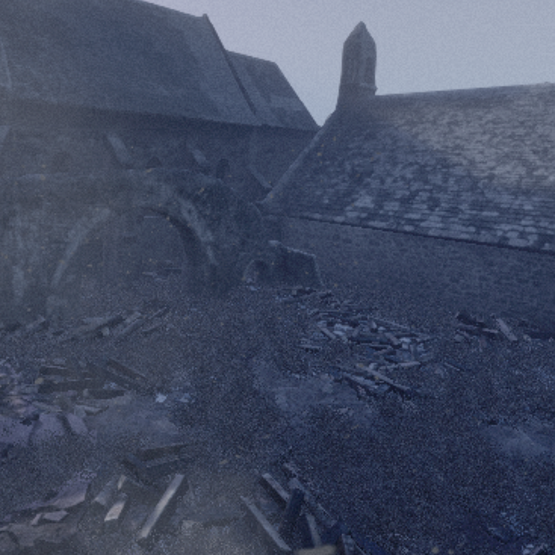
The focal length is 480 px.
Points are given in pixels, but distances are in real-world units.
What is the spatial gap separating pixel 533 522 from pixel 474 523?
31.6 inches

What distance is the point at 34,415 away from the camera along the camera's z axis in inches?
374

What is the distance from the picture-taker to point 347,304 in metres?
18.7

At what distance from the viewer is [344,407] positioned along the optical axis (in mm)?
11510

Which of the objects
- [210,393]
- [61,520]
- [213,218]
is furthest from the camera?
[213,218]

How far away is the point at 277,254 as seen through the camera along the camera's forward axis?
20.5 metres

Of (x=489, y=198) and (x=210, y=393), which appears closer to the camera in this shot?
(x=210, y=393)

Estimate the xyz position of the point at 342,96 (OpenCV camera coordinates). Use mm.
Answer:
(3590, -10270, 26694)

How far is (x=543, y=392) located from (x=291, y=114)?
796 inches

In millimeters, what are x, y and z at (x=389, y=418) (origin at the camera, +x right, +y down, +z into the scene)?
(2175, 2744, 11009)

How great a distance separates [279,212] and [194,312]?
9428 millimetres

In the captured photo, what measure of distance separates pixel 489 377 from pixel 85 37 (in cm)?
1894

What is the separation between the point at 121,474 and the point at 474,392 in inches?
324

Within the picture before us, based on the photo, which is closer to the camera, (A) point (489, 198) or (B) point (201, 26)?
(A) point (489, 198)

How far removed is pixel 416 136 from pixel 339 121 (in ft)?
16.1

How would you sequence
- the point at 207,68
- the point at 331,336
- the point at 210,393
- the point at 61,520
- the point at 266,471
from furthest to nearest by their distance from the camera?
the point at 207,68, the point at 331,336, the point at 210,393, the point at 266,471, the point at 61,520

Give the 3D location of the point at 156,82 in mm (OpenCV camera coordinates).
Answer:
(-5484, -8905, 20402)

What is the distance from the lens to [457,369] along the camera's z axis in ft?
45.7

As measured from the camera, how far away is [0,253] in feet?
40.6

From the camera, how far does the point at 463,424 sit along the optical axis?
10.7 metres

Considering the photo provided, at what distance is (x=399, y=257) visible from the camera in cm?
2035

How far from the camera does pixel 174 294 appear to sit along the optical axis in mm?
18129
